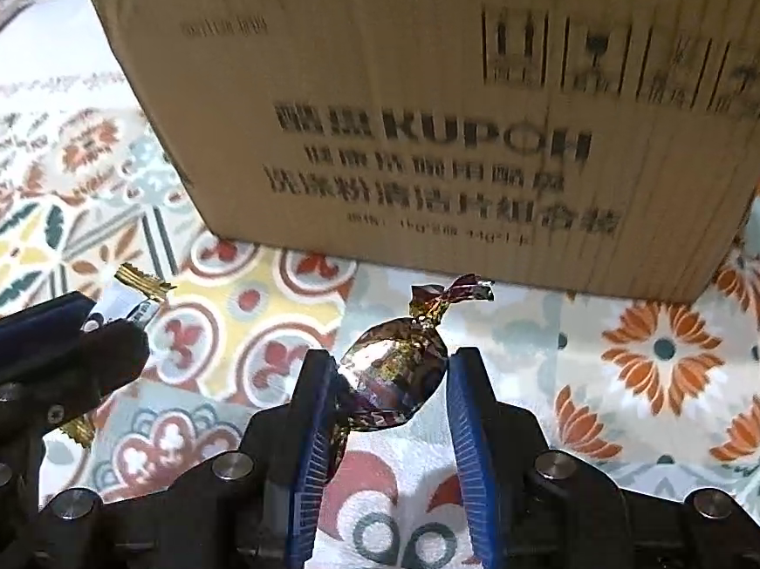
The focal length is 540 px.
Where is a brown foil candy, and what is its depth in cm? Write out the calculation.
Position in the image: (394, 364)
Edges: (363, 333), (428, 398)
Apparent size = √((428 - 363)² + (398 - 333)²) = 92 px
Real size ≈ 2.1 cm
Distance = focal length × real size / apparent size = 540 × 2.1 / 92 = 12.3 cm
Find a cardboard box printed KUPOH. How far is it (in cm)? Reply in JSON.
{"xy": [530, 61], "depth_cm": 13.5}
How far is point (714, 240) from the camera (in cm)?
16.7
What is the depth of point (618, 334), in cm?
20.4
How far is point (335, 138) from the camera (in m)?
0.180
